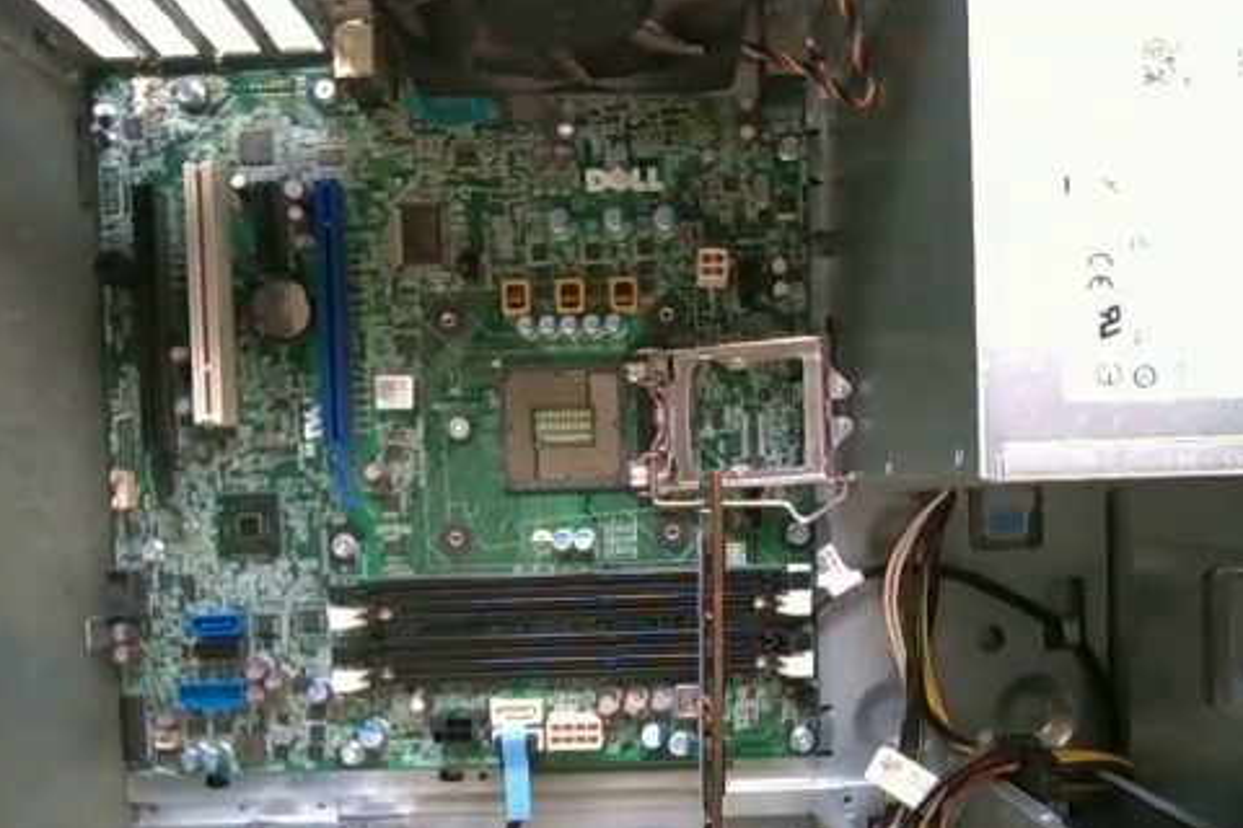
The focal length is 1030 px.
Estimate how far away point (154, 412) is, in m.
0.348
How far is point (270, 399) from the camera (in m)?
0.354
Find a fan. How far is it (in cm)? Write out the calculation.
Pixel: (490, 11)
Endpoints: (376, 12), (744, 12)
Size in the image = 744 - 376 = 368 px
True size ~ 9.1 cm
Distance from the camera = focal length * true size / size in the image = 1030 * 9.1 / 368 = 25.5 cm
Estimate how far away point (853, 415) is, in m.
0.332
